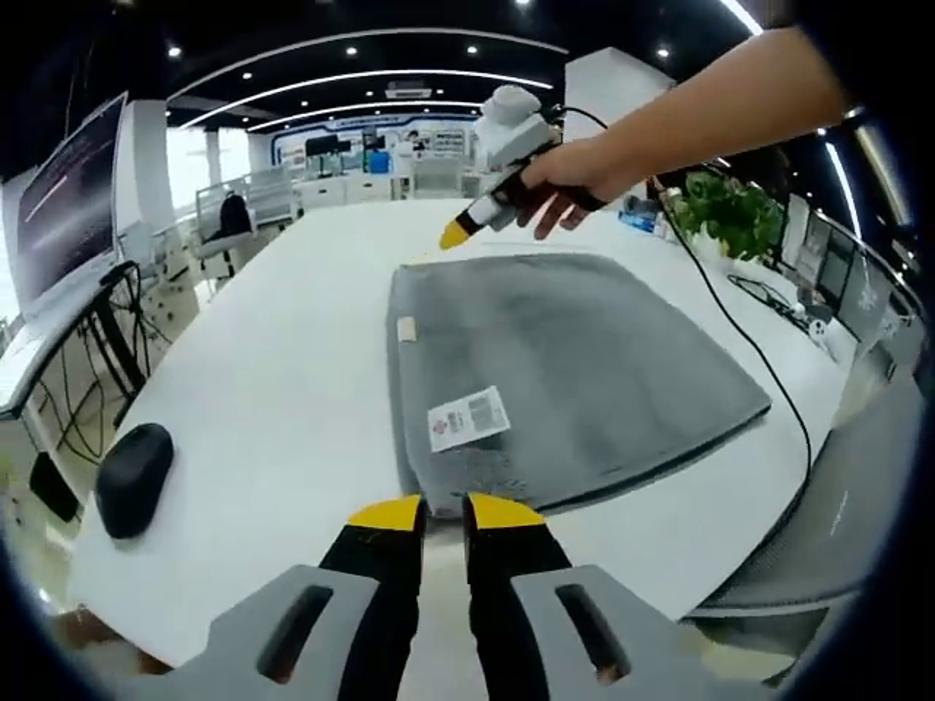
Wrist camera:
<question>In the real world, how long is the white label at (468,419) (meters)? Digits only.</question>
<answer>0.051</answer>
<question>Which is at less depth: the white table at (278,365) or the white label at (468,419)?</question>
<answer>white label</answer>
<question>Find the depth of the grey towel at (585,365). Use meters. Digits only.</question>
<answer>0.253</answer>
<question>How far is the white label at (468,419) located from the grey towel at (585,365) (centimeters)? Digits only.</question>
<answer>12.1</answer>
